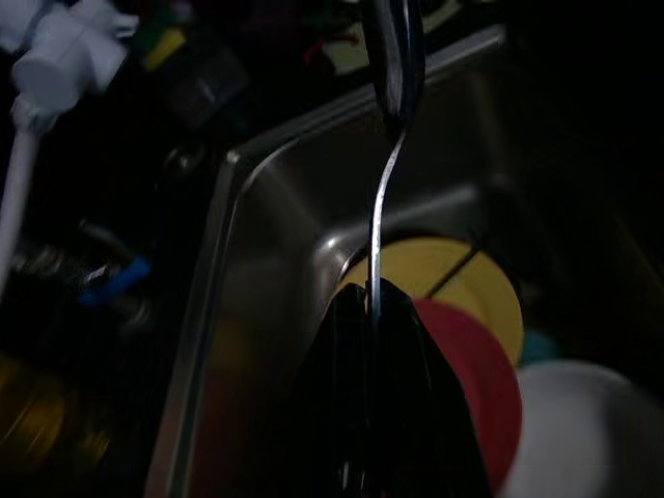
1. Say the depth of the spot at column 102, row 478. Tell me briefly.
I'd estimate 11.6 inches.
2. Can you tell me which is farther away, the spot at column 258, row 172 or the spot at column 95, row 446? Tell me briefly.
The farther one is the spot at column 258, row 172.
3. Need depth of the spot at column 505, row 155 from the camera. Tell me briefly.
Somewhere near 19.5 inches.
4. Need depth of the spot at column 510, row 63 from the camera. Tell me briefly.
I'd estimate 16.5 inches.
